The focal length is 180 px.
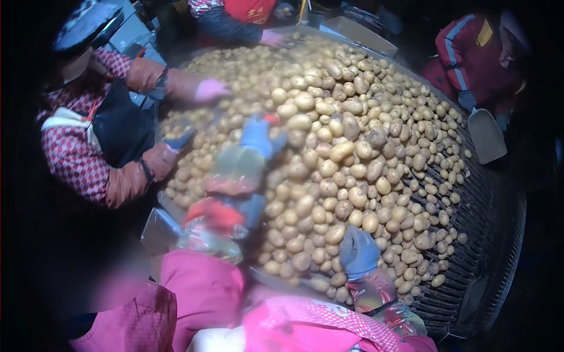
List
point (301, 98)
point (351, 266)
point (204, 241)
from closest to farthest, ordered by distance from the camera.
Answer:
1. point (204, 241)
2. point (351, 266)
3. point (301, 98)

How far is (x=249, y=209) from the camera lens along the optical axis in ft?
1.11

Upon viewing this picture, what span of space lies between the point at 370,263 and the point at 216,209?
1.187 ft

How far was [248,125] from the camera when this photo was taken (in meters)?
0.40

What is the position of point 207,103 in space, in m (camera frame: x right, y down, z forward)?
(-0.318, -0.290, 0.579)

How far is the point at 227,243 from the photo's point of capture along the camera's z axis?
10.47 inches

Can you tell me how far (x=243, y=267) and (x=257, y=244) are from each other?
0.09 m

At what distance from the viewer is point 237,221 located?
309 mm

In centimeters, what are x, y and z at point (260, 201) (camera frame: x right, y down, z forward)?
(-6.2, 4.3, 35.4)

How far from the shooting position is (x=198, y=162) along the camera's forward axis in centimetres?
51.4

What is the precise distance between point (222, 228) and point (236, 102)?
1.412ft

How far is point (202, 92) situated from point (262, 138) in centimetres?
40.6

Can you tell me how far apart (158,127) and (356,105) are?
754 millimetres

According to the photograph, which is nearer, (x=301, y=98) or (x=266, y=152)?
(x=266, y=152)

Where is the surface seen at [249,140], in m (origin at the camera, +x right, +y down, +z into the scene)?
(-0.092, -0.085, 0.374)

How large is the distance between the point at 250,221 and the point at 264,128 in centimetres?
20.4

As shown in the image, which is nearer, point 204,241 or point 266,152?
point 204,241

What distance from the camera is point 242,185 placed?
12.72 inches

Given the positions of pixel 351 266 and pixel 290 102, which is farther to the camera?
pixel 290 102

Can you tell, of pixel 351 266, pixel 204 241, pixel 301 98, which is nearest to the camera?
pixel 204 241

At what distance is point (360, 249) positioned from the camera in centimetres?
36.1

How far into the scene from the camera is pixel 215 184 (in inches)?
12.08

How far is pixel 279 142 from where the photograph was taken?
0.40 metres
